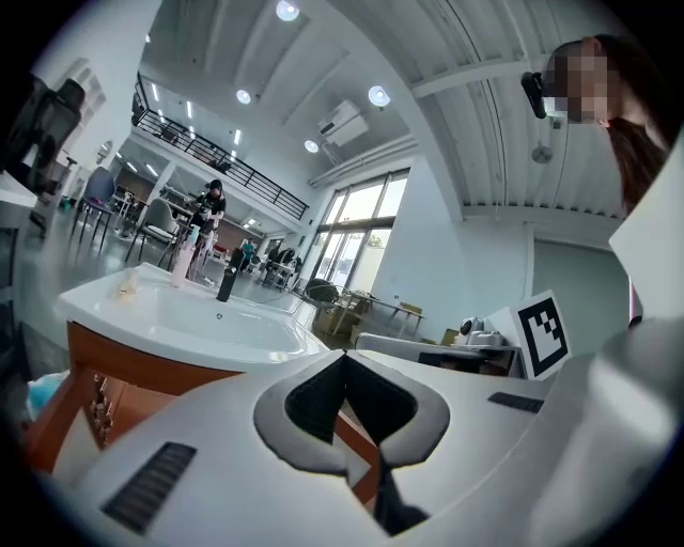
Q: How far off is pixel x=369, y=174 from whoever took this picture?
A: About 471.5cm.
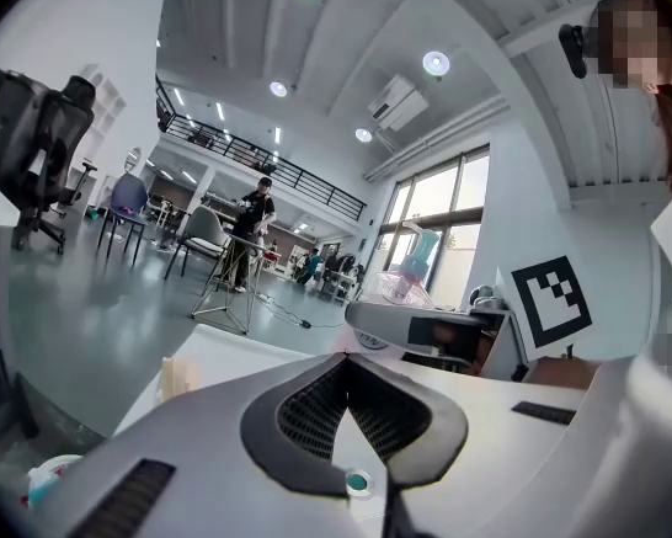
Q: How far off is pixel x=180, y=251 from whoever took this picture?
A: About 271.6cm.
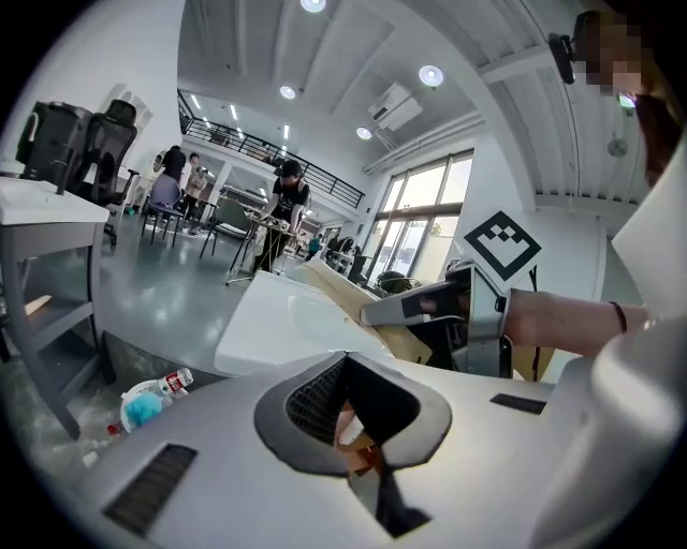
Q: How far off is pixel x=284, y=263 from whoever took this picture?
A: About 371.4cm.
